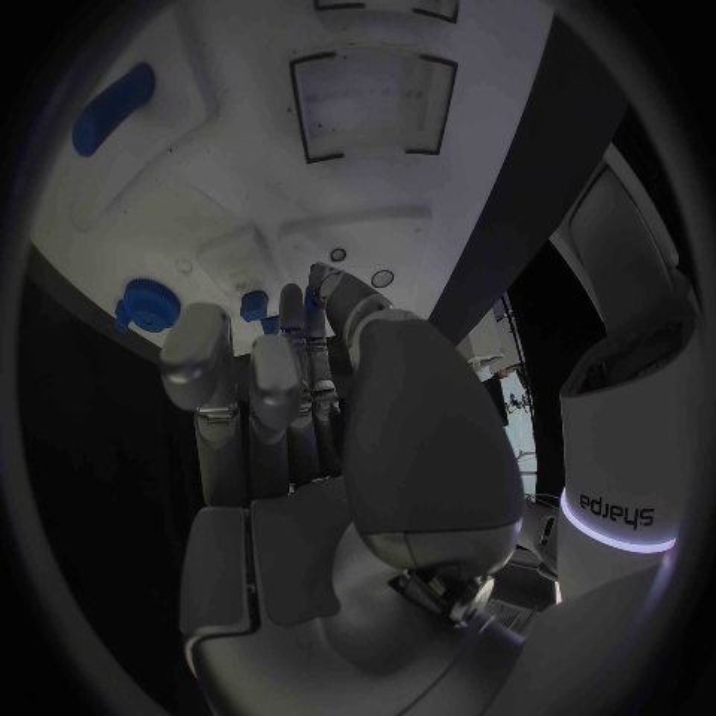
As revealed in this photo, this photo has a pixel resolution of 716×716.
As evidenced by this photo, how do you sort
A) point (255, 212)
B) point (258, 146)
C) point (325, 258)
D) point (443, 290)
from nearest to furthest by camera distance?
point (258, 146) → point (255, 212) → point (325, 258) → point (443, 290)

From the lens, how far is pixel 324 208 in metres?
0.118

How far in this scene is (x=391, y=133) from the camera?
0.229 ft

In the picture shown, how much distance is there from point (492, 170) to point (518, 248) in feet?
0.363

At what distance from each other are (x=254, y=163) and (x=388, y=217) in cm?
8.9

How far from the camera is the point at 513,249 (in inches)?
6.60

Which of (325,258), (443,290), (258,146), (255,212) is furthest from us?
(443,290)

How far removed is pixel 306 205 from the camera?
11.4 centimetres

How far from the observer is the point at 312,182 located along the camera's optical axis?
4.00 inches

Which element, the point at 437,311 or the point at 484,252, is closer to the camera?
the point at 484,252

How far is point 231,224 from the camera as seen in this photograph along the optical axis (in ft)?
0.361

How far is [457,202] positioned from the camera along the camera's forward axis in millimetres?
121

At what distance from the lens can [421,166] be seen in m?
0.098

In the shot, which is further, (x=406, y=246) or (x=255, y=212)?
(x=406, y=246)

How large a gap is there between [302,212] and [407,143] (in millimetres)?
74

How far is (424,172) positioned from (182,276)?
0.194 metres

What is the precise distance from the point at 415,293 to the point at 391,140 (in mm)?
155

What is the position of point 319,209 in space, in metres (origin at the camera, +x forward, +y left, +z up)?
(0.118, 0.021, 0.078)

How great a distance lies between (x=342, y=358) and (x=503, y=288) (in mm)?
280

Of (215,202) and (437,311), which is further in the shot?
(437,311)

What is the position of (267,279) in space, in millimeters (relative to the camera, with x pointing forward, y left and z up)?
(156, 71, 52)

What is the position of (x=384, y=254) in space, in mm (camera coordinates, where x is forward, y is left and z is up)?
(154, -25, 67)

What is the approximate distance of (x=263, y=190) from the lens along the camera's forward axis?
98 mm
